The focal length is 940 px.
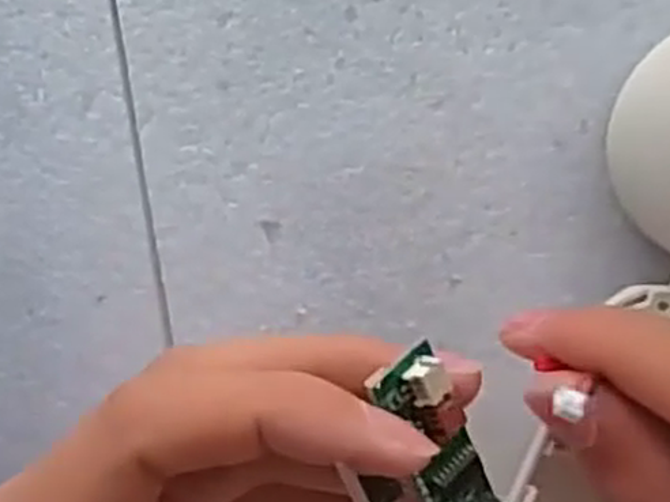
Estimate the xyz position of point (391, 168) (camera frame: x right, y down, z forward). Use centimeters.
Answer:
(1.1, -1.8, 21.5)

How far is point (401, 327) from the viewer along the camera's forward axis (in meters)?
0.216

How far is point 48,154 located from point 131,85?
0.025m

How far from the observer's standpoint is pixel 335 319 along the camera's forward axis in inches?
8.45

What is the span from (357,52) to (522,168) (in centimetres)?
4.3

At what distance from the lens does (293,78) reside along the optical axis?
211 millimetres

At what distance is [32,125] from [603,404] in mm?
130

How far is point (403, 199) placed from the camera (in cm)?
21.6

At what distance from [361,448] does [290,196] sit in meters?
0.079

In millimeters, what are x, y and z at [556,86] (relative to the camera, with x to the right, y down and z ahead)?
(45, -35, 217)

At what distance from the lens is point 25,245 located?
20.9cm

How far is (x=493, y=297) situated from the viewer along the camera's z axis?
0.220 metres

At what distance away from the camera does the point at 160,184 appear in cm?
21.0

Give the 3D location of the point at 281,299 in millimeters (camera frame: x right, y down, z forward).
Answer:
(-13, 11, 213)

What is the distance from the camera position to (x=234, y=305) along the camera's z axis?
0.212 m

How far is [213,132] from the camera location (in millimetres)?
210

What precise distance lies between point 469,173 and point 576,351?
0.162 ft
